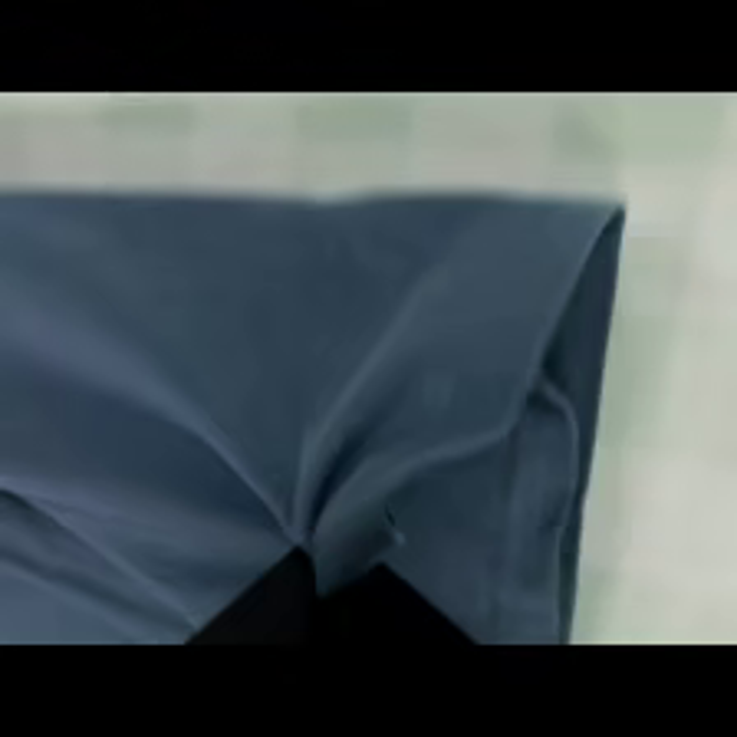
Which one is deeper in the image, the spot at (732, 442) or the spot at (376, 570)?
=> The spot at (732, 442).
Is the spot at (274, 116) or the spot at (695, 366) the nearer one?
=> The spot at (695, 366).
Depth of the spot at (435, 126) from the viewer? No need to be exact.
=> 21 centimeters.
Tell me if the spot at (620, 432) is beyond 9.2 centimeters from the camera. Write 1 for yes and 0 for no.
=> 1
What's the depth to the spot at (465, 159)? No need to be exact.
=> 21 centimeters.
